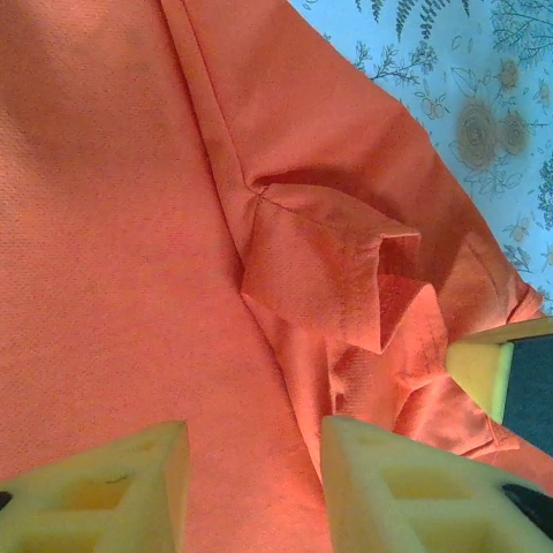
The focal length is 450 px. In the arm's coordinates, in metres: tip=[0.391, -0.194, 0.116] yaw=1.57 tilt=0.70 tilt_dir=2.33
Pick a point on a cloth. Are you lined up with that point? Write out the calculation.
Cloth: pixel (154, 212)
Spot straight below the gripper: (127, 367)
Offset right in the image ≈ 0.012 m
Offset up in the image ≈ 0.062 m
Image right, in the arm's axes = (cos(yaw), sin(yaw)) = (cos(1.57), sin(1.57)) = (0.001, 1.000)
Image up, in the arm's axes = (-sin(yaw), cos(yaw)) = (-1.000, 0.001)
Move = offset right × image right + offset up × image up = 0.012 × (0.001, 1.000) + 0.062 × (-1.000, 0.001) = (-0.062, 0.012) m
Target = tip + move = (0.391, -0.194) + (-0.062, 0.012) = (0.329, -0.182) m
Distance to move = √((-0.062)² + 0.012²) = 0.063 m
Lined up (within 0.02 m)? 0.063 ≥ 0.02, so no
